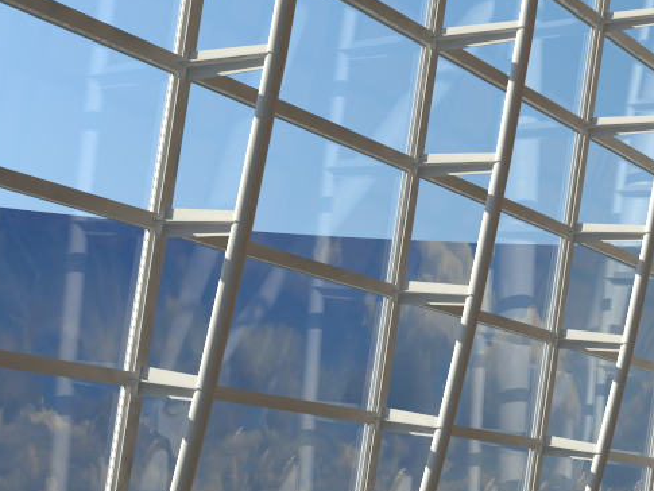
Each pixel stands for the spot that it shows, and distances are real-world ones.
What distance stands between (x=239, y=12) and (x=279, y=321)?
2.34 meters

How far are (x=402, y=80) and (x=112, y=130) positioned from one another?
3.17m

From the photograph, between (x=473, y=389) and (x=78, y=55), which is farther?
(x=473, y=389)

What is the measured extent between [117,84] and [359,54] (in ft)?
8.30

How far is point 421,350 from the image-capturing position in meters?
10.7

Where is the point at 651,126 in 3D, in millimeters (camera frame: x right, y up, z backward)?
(3263, 1180, -12155)

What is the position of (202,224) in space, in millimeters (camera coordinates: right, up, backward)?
(-839, 134, -8128)

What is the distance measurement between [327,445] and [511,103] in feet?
10.5

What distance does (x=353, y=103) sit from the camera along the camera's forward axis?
10017mm

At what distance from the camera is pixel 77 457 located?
796 centimetres

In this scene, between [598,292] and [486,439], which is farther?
[598,292]

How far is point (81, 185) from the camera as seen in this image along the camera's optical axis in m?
8.00

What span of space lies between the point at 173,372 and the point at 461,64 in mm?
4547

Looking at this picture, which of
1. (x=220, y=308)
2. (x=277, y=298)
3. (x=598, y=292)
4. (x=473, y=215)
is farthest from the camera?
(x=598, y=292)

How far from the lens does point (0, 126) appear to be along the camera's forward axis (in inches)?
297

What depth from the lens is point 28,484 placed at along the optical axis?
7679 millimetres

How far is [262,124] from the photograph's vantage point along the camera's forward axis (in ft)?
25.8

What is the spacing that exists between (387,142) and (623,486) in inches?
227

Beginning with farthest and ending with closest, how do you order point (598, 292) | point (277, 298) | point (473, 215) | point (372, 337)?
point (598, 292), point (473, 215), point (372, 337), point (277, 298)

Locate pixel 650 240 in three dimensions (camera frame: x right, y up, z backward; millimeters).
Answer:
(3198, 38, -11825)

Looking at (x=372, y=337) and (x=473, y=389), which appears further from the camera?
(x=473, y=389)

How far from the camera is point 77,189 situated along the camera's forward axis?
798 centimetres

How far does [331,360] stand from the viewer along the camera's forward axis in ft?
32.3
